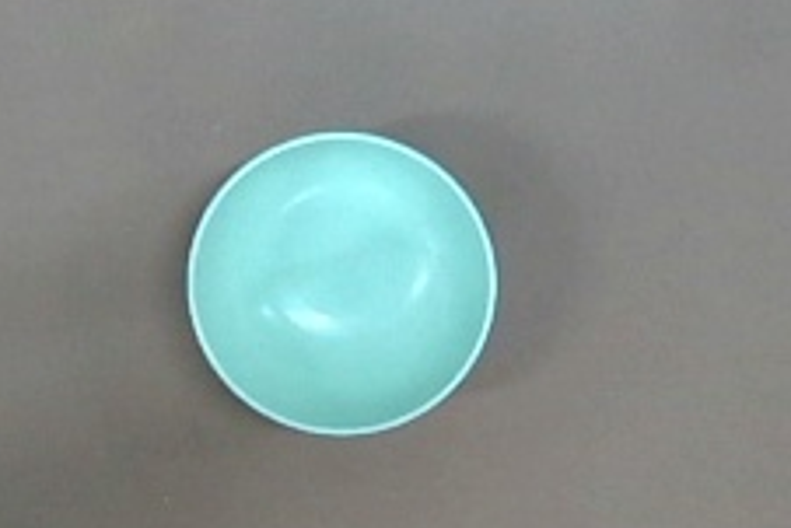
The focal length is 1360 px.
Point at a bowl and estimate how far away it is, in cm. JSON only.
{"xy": [344, 260], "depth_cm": 63.1}
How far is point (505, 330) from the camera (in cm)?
64.2
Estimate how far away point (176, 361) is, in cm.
64.6
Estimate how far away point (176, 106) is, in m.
0.631
